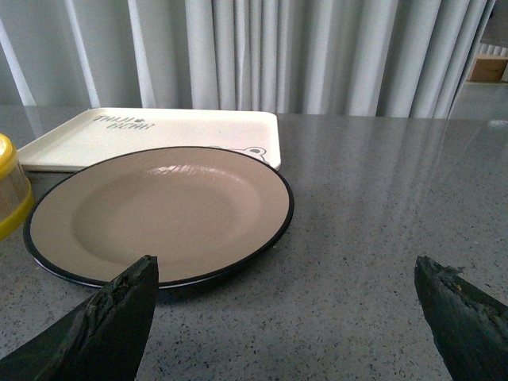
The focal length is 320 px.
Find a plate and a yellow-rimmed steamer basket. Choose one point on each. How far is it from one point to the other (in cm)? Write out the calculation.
Plate: pixel (202, 208), depth ~ 32.9 cm
Yellow-rimmed steamer basket: pixel (17, 196), depth ~ 32.6 cm
Difference in the image plane ~ 19.3 cm
Depth difference = 32.9 - 32.6 = 0.3 cm
Distance = sqrt(difference in the image plane**2 + depth difference**2) = sqrt(19.3**2 + 0.3**2) = 19.3 cm
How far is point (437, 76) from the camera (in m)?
0.64
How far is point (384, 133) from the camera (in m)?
0.60
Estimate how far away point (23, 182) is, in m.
0.34
